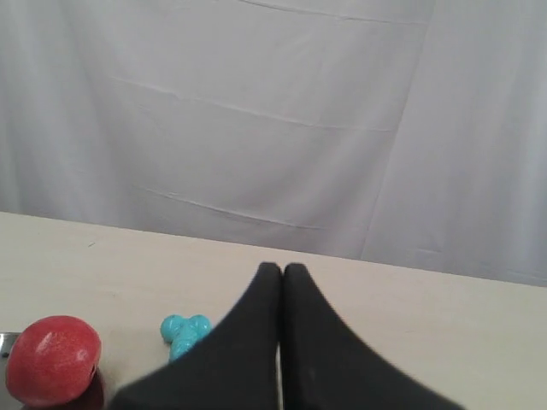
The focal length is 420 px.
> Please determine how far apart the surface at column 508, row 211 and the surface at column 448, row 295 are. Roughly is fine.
The distance is about 19 inches.
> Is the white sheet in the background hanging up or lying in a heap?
The white sheet is hanging up behind the table.
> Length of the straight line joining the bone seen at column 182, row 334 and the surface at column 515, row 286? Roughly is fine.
My estimate is 21 inches.
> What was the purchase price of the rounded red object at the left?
The price of the rounded red object cannot be determined from the photo.
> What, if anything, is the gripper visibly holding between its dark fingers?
The gripper is not visibly holding anything between its dark fingers.
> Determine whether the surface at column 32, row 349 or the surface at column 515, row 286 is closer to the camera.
the surface at column 32, row 349
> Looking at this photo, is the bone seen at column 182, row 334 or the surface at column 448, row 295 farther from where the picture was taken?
Looks like the surface at column 448, row 295.
